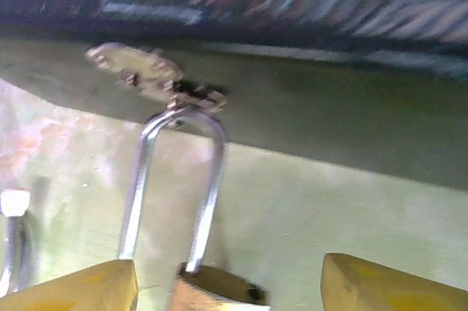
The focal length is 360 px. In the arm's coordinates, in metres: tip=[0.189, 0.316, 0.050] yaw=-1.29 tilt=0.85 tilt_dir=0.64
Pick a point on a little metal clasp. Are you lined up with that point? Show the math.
Little metal clasp: pixel (155, 74)
Going straight down, the gripper lands at: (270, 270)
Offset right in the image ≈ -0.003 m
Offset up in the image ≈ 0.041 m
Image right, in the arm's axes = (cos(yaw), sin(yaw)) = (cos(-1.29), sin(-1.29)) = (0.277, -0.961)
Image up, in the arm's axes = (-sin(yaw), cos(yaw)) = (0.961, 0.277)
Move = offset right * image right + offset up * image up = -0.003 * (0.277, -0.961) + 0.041 * (0.961, 0.277) = (0.039, 0.014) m
Target = tip + move = (0.189, 0.316) + (0.039, 0.014) = (0.228, 0.330) m
Length of the move = sqrt(0.039^2 + 0.014^2) = 0.041 m
Lined up (within 0.02 m)? 0.041 >= 0.02, so no
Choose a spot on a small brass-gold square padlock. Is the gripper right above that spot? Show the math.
Small brass-gold square padlock: pixel (215, 310)
Going straight down, the gripper lands at: (270, 270)
Offset right in the image ≈ -0.013 m
Offset up in the image ≈ -0.011 m
Image right, in the arm's axes = (cos(yaw), sin(yaw)) = (cos(-1.29), sin(-1.29)) = (0.277, -0.961)
Image up, in the arm's axes = (-sin(yaw), cos(yaw)) = (0.961, 0.277)
Move = offset right * image right + offset up * image up = -0.013 * (0.277, -0.961) + (-0.011) * (0.961, 0.277) = (-0.014, 0.009) m
Target = tip + move = (0.189, 0.316) + (-0.014, 0.009) = (0.175, 0.325) m
Length of the move = sqrt((-0.014)^2 + 0.009^2) = 0.017 m
Lined up (within 0.02 m)? 0.017 < 0.02, so yes
